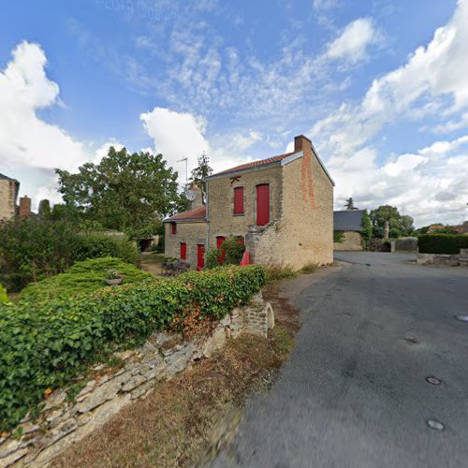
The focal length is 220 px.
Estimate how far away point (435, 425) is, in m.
2.900
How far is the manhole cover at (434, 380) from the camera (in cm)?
376.3
